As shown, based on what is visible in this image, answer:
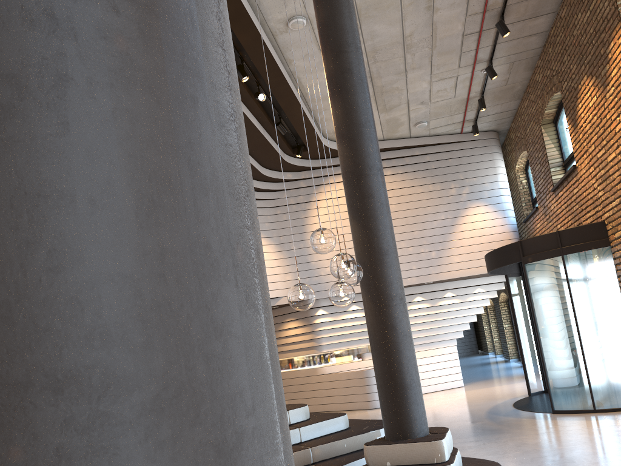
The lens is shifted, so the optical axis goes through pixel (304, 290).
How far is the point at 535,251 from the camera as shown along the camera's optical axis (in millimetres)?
8465

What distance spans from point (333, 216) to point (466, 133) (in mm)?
3793

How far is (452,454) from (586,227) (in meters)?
5.23

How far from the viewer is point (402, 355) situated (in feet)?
14.7

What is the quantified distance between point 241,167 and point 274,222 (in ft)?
41.0

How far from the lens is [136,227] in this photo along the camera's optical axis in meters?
0.27

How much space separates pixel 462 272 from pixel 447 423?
15.6 ft

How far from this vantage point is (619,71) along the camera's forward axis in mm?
6588

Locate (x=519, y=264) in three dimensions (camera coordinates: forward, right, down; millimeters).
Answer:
(10918, 4393, -544)

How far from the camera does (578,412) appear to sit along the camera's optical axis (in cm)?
805

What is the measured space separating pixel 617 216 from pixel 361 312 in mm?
6597

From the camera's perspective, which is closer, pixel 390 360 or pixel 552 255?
pixel 390 360

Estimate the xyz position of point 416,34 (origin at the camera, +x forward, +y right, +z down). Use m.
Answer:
(8.34, 1.75, -4.00)

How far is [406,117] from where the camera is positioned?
37.6ft

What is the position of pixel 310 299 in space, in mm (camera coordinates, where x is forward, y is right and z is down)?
(3167, 39, 51)

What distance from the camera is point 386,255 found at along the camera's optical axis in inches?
180

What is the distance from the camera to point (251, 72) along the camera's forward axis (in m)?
8.54

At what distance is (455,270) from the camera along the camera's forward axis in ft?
41.4

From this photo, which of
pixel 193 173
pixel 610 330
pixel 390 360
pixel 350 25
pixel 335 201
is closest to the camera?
pixel 193 173

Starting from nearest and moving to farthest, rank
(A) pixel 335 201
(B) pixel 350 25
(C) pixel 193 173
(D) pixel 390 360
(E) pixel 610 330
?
(C) pixel 193 173
(D) pixel 390 360
(B) pixel 350 25
(E) pixel 610 330
(A) pixel 335 201

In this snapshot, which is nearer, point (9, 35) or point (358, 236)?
point (9, 35)

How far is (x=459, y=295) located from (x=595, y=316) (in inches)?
226

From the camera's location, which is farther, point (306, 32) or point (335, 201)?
point (335, 201)
